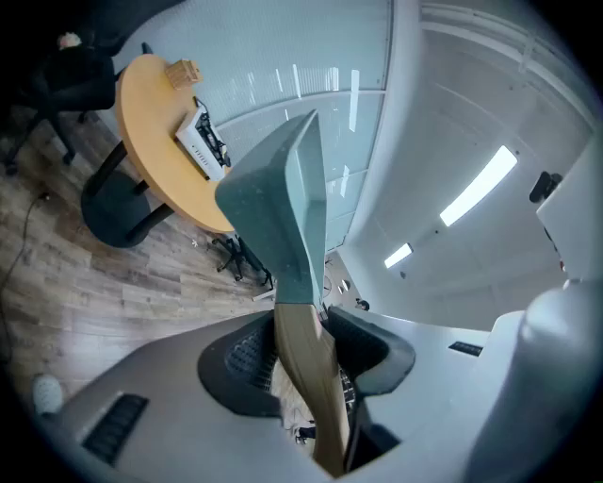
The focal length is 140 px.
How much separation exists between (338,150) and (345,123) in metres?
0.319

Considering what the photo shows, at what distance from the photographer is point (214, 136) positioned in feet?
1.709

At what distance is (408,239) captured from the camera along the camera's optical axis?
104.02 inches

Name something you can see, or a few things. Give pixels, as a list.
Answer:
- wooden handle (315, 395)

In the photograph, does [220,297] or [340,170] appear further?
[340,170]

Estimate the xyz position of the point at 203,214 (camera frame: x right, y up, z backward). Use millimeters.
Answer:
(-343, 89, -426)

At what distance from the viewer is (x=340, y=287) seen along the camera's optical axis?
4.143m

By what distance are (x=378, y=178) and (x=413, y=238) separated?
152.1cm

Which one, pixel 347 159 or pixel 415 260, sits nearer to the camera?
pixel 347 159

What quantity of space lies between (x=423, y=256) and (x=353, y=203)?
75.02 inches

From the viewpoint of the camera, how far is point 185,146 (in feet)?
1.158

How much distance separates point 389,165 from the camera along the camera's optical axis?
184.6cm

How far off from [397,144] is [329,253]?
346.9 cm

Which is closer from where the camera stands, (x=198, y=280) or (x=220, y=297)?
(x=198, y=280)

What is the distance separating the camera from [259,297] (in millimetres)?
2138

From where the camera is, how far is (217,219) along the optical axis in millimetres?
516

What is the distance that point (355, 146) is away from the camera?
4.673 ft

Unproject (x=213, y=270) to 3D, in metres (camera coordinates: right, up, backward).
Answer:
(-1.042, -0.349, -1.481)
